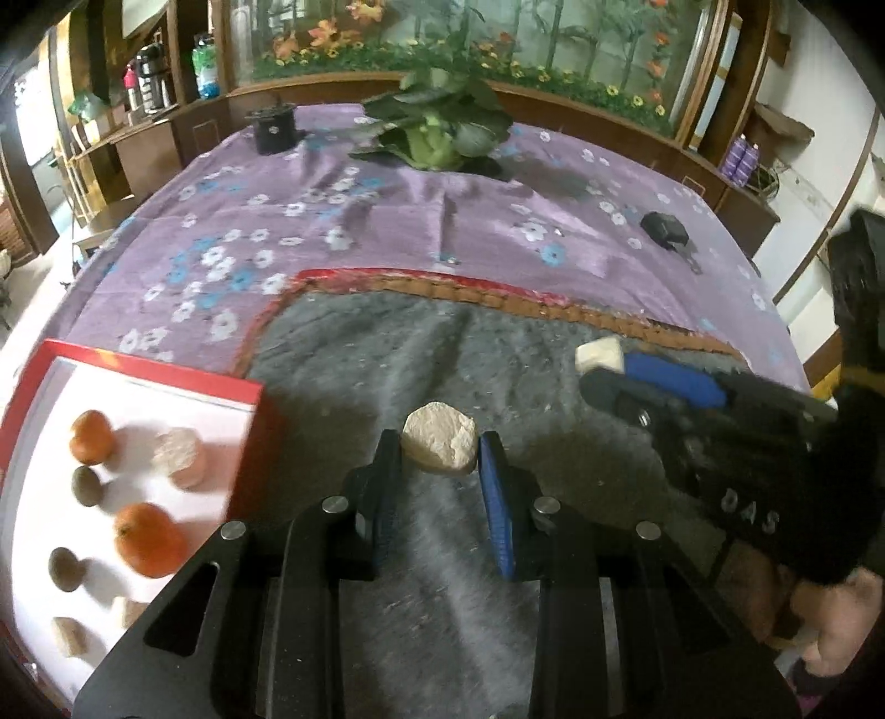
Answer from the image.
Weighing the black cup against the leafy green plant for camera distance, the nearer is the leafy green plant.
Weighing the grey mat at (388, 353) against the black key fob for camera distance, the nearer is the grey mat.
Weighing the pale fruit chunk against the purple flowered cloth for camera distance, the nearer is the pale fruit chunk.
The pale fruit chunk is approximately 2.7 centimetres in width.
